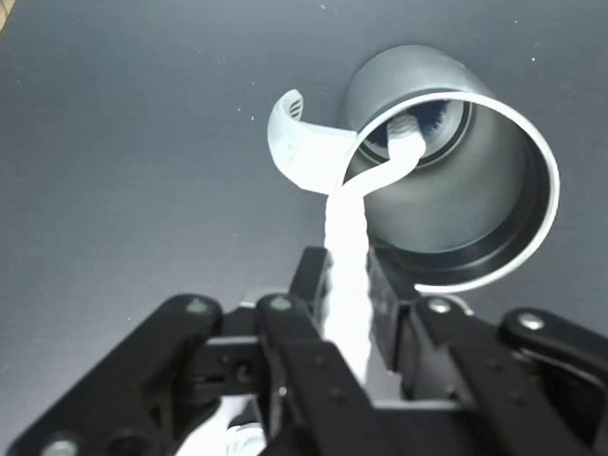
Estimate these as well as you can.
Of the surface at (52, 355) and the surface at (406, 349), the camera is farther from the surface at (52, 355).
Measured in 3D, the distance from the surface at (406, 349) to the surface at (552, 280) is 40.4 centimetres.
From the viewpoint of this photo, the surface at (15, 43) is 44.0 centimetres away.
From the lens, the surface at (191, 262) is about 50.6 centimetres away.
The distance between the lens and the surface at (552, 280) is 49.3 centimetres.
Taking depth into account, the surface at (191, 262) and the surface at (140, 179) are 9.0 centimetres apart.
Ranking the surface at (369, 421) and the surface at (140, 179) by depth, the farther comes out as the surface at (140, 179).
